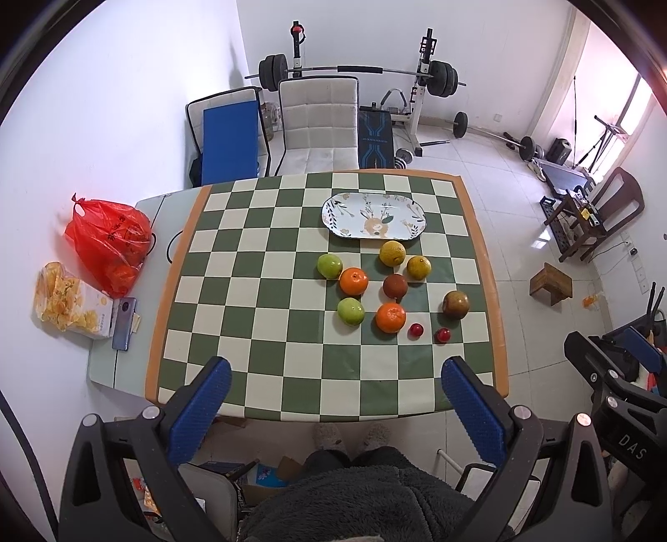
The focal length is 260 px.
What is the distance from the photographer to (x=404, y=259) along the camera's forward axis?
58.3cm

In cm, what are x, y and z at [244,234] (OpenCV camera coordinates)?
(-24.7, -13.0, 65.5)

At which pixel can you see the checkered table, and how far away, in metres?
[267, 292], 0.583 metres

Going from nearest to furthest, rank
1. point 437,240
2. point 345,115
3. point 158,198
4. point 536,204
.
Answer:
point 437,240 < point 158,198 < point 345,115 < point 536,204

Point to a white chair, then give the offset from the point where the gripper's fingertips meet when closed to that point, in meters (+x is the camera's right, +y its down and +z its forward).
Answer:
(319,123), offset (-0.083, -0.866, 1.017)

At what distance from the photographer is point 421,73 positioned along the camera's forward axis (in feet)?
4.637

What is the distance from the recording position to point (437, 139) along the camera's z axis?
80.56 inches

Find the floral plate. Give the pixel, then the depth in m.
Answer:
(374, 216), 0.665 m

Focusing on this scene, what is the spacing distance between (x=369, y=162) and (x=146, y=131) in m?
1.398

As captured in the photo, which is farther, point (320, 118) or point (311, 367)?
point (320, 118)

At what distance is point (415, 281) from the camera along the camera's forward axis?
0.590 metres

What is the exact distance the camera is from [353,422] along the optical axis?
104.2 cm

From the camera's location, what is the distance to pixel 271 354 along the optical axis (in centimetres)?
52.0

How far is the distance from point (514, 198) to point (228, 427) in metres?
2.619

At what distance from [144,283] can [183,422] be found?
737 mm

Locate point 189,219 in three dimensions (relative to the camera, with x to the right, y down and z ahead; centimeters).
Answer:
(-45.7, -20.0, 69.0)

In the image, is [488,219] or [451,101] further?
[451,101]

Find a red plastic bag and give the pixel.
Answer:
[107, 244]

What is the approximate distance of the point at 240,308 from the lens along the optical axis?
0.565m

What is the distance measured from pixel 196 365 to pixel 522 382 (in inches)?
61.71

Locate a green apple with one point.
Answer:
[329, 266]

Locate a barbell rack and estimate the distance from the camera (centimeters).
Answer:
(359, 69), 141.1 centimeters

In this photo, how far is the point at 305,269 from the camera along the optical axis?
607 mm
